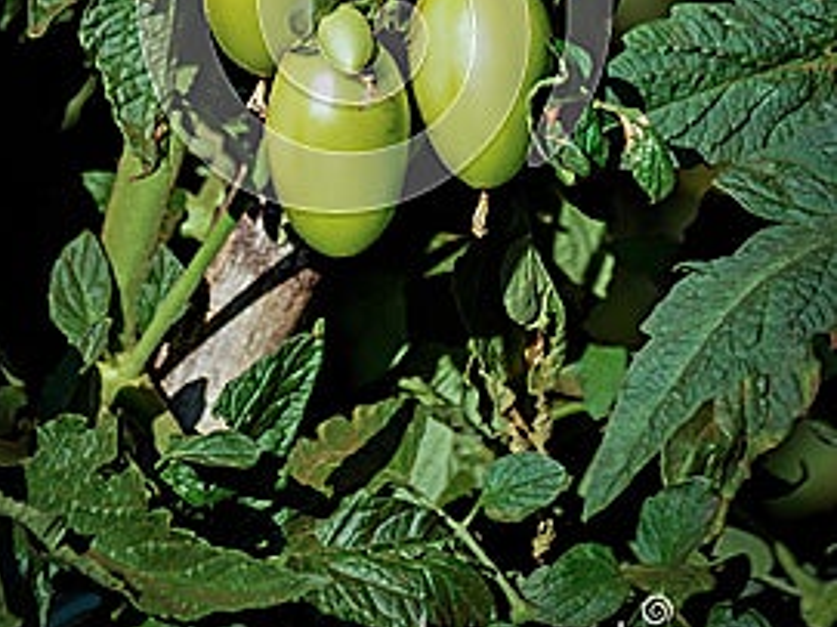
**Question:** Which is nearest the camera out of the elongated plum tomato at (338,143) and the tomato stem at (137,223)?
**Answer:** The elongated plum tomato

**Question:** What depth does the camera see pixel (665,384) at (cm)?
**Answer:** Around 89.4 cm

**Question:** Is pixel (767,41) nearer to the point the photo was taken from than pixel (60,75)? Write 1 for yes and 0 for no.
**Answer:** 1

**Question:** Please report the distance between the lens and pixel (764,20). Answer in cm.
**Answer:** Around 98.5 cm

